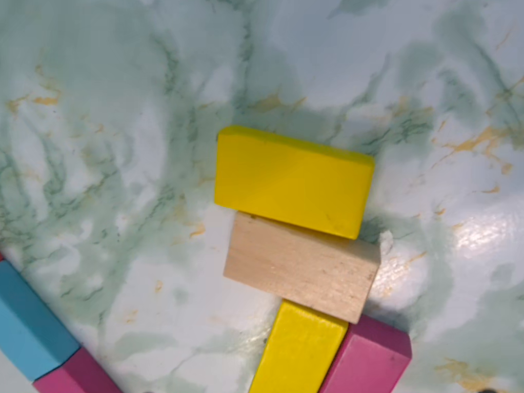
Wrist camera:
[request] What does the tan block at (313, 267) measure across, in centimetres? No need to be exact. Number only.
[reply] 3
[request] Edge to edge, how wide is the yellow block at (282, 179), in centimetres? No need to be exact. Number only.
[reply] 3
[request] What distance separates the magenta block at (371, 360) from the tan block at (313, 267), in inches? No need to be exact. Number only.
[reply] 2
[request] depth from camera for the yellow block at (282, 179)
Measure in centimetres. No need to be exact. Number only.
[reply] 13
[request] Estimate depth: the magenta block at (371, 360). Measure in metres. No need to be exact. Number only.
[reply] 0.15
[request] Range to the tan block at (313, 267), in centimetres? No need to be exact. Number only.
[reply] 14
